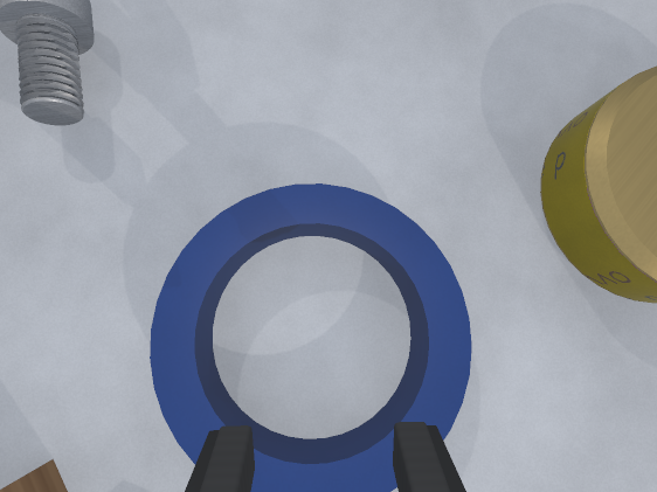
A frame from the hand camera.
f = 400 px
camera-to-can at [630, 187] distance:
131 millimetres
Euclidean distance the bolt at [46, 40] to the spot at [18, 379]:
124 millimetres
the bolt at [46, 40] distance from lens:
141 millimetres
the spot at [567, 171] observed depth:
145 millimetres
